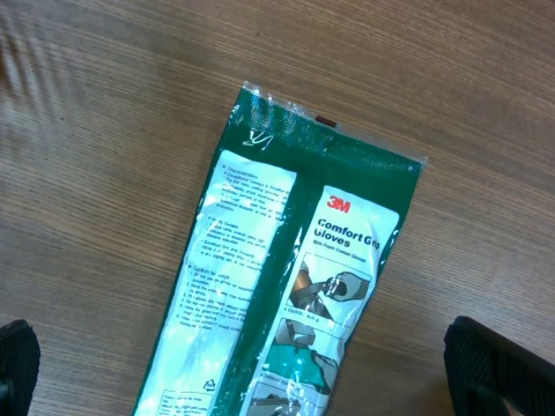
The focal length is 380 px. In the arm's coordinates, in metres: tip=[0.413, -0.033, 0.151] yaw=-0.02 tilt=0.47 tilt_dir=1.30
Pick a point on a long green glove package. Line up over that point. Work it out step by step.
Long green glove package: pixel (304, 201)
Spot straight below the gripper: (219, 260)
Offset right in the picture ≈ 0.055 m
Offset up in the picture ≈ 0.038 m
Picture right, in the arm's axes = (cos(yaw), sin(yaw)) = (cos(-0.02), sin(-0.02)) = (1.000, -0.020)
Picture up, in the arm's axes = (-sin(yaw), cos(yaw)) = (0.020, 1.000)
Move = offset right × picture right + offset up × picture up = 0.055 × (1.000, -0.020) + 0.038 × (0.020, 1.000) = (0.056, 0.037) m
Goal = tip + move = (0.413, -0.033) + (0.056, 0.037) = (0.469, 0.004) m
Length of the move = √(0.056² + 0.037²) = 0.067 m
Lined up before moving (within 0.02 m)? 0.067 ≥ 0.02, so no
